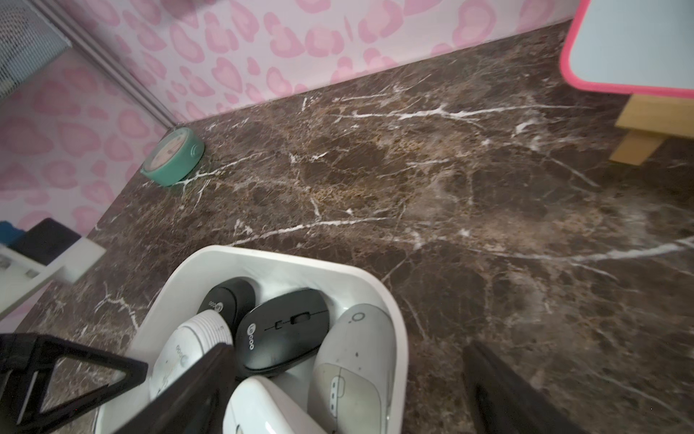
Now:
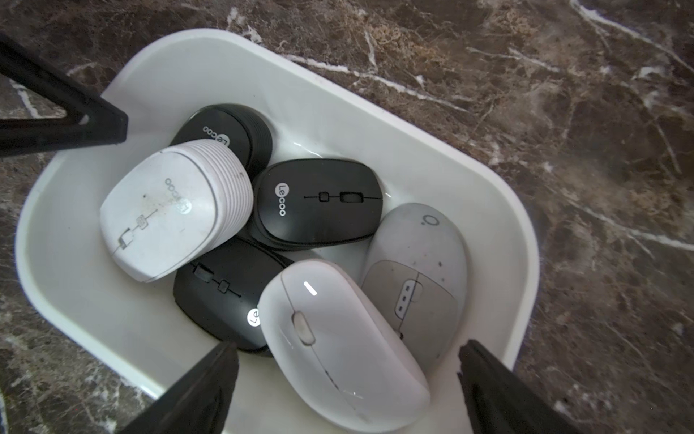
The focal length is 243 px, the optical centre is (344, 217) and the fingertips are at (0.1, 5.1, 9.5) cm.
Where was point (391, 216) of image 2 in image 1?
[337, 322]
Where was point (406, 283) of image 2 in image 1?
[332, 380]
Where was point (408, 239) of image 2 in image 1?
[337, 339]
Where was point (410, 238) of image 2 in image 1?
[338, 338]
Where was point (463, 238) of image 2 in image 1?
[392, 322]
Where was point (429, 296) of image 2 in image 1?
[351, 387]
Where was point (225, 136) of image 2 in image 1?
[221, 303]
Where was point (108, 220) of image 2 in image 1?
[150, 386]
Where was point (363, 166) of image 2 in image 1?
[312, 290]
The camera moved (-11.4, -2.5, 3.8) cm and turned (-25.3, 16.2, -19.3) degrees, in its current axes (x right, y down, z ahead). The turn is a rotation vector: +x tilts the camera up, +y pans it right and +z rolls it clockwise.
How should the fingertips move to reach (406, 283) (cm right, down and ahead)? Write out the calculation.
In image 1: (332, 380)
Lens distortion: small
Corrected for the turn = (332, 380) rotated by (25.3, -16.2, 19.3) degrees = (236, 239)
Shift in x = 236 - 406 = -170 px
Pixels from centre = 236 - 344 = -108 px
Depth = (focal length × move right - pixels from centre × move ahead) / shift = (243 × (-11.4) - (-108) × 3.8) / (-170) = (-2770.2 - (-410.4)) / (-170) = -2359.8 / (-170) = 13.9 cm
Right of the camera ≈ 3.6 cm
Down from the camera ≈ 3.5 cm
Offset = (right, down, depth) - fingertips = (3.6, 3.5, 13.9) - (0.1, 5.1, 9.5) = (3.5, -1.6, 4.4) cm
Between the fingers? no
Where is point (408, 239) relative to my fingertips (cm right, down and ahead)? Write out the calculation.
In image 1: (337, 339)
Lens distortion: small
Corrected for the turn = (337, 339) rotated by (25.3, -16.2, 19.3) degrees = (249, 208)
Shift in x = 249 - 408 = -159 px
Pixels from centre = 249 - 344 = -95 px
Depth = (focal length × move right - pixels from centre × move ahead) / shift = (243 × (-11.4) - (-95) × 3.8) / (-159) = (-2770.2 - (-361)) / (-159) = -2409.2 / (-159) = 15.2 cm
Right of the camera = (x - centre x) × depth / focal length = (408 - 344) × 15.2 / 243 = 4.0 cm
Down from the camera = (y - centre y) × depth / focal length = (239 - 217) × 15.2 / 243 = 1.4 cm
Offset = (right, down, depth) - fingertips = (4.0, 1.4, 15.2) - (0.1, 5.1, 9.5) = (3.9, -3.7, 5.7) cm
Between the fingers? no
